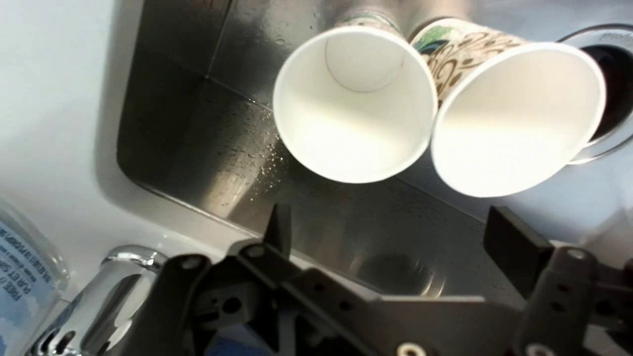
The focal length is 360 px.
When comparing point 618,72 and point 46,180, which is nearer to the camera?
point 46,180

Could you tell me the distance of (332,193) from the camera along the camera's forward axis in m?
0.281

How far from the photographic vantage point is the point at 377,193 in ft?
1.024

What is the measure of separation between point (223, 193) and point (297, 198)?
0.056m

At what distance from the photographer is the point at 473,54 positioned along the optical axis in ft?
0.583

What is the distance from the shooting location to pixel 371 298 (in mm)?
228

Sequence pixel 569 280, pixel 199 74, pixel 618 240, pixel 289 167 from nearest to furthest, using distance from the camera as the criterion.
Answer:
pixel 569 280, pixel 289 167, pixel 199 74, pixel 618 240

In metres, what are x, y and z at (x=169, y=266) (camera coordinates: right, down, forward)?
(-0.044, 0.026, 0.106)

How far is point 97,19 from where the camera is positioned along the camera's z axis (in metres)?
0.126

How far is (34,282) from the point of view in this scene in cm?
18.5

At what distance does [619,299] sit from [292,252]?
0.497 feet

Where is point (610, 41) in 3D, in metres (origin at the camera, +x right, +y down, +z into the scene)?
(0.219, -0.104, 0.274)

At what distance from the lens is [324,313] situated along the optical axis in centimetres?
8.2

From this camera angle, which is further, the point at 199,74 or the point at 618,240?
the point at 618,240

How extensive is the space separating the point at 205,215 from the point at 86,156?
0.210ft

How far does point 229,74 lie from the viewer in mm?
305

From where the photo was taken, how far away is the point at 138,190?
0.188m

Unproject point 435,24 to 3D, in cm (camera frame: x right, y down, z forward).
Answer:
(8.2, -10.9, 25.6)

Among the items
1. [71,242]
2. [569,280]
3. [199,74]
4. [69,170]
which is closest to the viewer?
[569,280]

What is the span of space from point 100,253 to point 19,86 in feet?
0.309

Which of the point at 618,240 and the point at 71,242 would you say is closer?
the point at 71,242

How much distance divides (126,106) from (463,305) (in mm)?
156
